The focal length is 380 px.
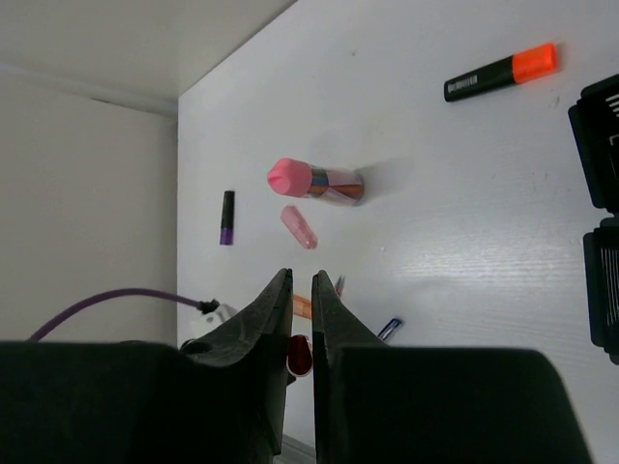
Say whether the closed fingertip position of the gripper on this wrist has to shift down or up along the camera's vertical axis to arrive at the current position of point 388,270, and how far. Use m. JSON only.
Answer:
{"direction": "down", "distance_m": 0.031}

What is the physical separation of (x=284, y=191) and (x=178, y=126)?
0.71 meters

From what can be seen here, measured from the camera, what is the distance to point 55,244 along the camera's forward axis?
794 millimetres

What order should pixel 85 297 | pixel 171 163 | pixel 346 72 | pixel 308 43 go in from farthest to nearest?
pixel 171 163 → pixel 85 297 → pixel 308 43 → pixel 346 72

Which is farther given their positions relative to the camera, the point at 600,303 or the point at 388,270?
the point at 388,270

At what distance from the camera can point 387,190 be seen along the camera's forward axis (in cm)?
47.0

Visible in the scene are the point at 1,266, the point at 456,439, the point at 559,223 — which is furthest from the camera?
the point at 1,266

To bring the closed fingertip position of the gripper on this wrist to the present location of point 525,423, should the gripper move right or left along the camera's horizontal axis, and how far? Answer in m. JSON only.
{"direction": "right", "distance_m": 0.023}

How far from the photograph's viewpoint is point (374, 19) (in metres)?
0.50

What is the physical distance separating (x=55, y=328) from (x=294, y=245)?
0.57 m

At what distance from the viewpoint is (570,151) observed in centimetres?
32.9

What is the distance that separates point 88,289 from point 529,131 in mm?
874

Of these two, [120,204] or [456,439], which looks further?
[120,204]

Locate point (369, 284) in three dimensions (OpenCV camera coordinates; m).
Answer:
(0.066, 0.070, 0.482)

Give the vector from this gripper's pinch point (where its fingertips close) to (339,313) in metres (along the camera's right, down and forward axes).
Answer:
(0.011, 0.002, -0.052)

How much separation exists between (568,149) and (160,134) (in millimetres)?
914

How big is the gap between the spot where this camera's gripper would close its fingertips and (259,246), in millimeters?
521

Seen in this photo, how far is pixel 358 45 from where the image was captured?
51.7 cm

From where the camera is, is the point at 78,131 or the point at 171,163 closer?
the point at 78,131

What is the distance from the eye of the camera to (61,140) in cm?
82.4

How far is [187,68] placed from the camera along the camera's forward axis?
819mm

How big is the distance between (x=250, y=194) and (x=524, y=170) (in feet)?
1.51

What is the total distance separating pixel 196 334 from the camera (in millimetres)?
395

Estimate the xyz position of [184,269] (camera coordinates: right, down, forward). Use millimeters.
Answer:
(-309, 92, 876)

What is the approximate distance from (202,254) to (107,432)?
818 millimetres

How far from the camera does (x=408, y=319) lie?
438 mm

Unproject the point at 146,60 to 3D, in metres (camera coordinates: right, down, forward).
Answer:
(-0.357, -0.352, 0.783)
